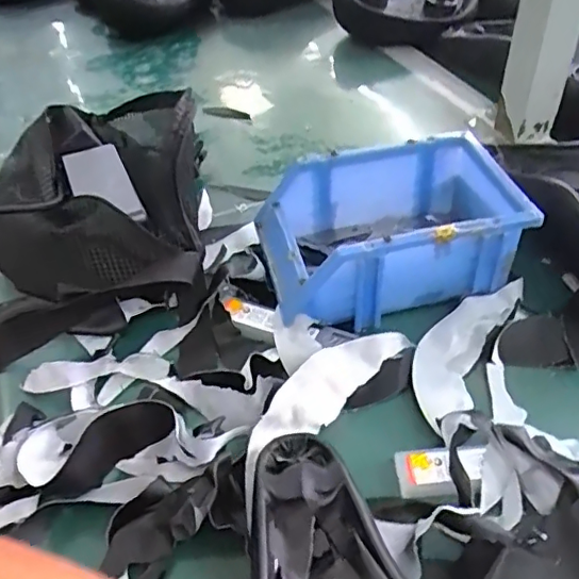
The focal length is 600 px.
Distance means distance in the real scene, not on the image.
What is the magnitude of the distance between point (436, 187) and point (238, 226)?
0.573ft

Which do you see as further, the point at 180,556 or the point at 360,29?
the point at 360,29

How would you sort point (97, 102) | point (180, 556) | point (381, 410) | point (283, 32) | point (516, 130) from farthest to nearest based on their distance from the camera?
point (283, 32) → point (97, 102) → point (516, 130) → point (381, 410) → point (180, 556)

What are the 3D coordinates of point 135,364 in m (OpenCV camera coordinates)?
(-0.105, 0.051, 0.408)

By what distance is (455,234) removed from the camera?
0.391m

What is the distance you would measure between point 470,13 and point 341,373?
63.5 cm

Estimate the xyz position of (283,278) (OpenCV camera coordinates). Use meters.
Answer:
(-0.004, -0.008, 0.425)

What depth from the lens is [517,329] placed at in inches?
16.19

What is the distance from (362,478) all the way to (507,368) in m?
0.123

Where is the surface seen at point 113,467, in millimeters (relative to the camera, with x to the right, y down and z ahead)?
(-106, 107, 358)

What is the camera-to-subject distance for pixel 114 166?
0.565 metres

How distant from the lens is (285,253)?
430mm

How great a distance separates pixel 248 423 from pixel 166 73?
644 mm

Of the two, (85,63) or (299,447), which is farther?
(85,63)

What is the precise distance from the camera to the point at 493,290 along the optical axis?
0.434m

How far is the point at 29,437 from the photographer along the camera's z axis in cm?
35.5

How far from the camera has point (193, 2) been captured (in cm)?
95.1

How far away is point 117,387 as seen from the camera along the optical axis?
40.2 centimetres

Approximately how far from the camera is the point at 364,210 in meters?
0.508

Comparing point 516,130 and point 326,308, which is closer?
point 326,308

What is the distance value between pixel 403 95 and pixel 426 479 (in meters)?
0.575

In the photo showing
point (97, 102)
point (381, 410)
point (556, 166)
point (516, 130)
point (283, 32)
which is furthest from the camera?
point (283, 32)

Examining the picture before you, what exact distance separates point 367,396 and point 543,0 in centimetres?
38.1
